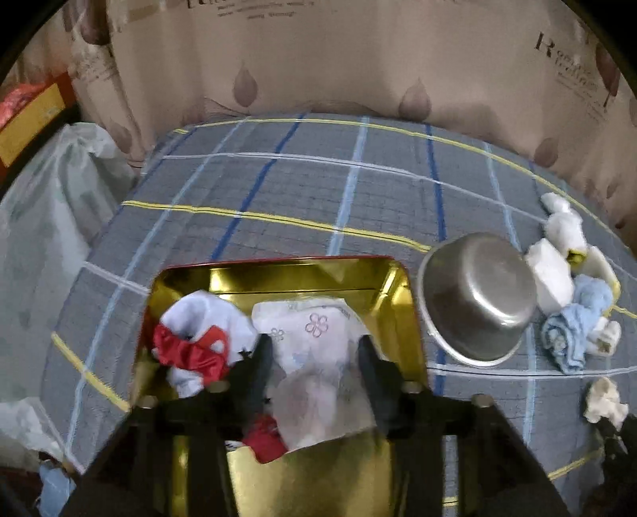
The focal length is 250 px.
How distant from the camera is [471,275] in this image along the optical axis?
150 millimetres

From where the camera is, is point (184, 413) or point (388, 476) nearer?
point (184, 413)

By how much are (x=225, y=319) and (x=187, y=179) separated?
24.0cm

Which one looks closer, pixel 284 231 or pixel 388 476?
pixel 388 476

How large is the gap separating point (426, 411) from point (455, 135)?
1.339ft

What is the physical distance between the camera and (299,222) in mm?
231

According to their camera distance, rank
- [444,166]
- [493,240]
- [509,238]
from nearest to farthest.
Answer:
[493,240] → [509,238] → [444,166]

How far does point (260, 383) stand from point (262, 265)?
0.267 feet

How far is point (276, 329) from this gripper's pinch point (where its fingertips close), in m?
0.024

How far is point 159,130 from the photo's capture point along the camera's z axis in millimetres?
352

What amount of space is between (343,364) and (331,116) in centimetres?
36.8

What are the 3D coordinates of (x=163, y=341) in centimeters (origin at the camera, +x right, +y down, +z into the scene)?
(-9.7, 4.3, 13.1)

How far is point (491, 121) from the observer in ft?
0.851

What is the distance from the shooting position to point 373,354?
0.104 metres

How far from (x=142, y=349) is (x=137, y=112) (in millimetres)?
440

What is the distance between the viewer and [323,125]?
326 mm

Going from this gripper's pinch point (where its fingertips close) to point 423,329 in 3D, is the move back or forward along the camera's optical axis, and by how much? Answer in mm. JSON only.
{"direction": "forward", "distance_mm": 43}

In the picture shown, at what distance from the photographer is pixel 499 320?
0.442ft

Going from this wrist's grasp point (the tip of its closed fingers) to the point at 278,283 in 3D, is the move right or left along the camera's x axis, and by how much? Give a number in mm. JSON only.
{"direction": "left", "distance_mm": 25}

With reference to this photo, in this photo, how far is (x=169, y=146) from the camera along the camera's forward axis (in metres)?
0.347

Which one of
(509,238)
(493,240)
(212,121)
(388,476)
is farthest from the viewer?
(212,121)

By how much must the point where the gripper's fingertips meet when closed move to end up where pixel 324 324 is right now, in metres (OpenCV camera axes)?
(0.007, -0.005, 0.014)

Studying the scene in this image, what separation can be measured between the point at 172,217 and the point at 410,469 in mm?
302

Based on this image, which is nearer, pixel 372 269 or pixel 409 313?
pixel 409 313

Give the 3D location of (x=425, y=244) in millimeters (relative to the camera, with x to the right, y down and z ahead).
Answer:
(105, -28, 213)

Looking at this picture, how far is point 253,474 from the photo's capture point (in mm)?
122

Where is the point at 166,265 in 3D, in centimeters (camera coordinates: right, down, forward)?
(-14.8, -0.9, 21.3)
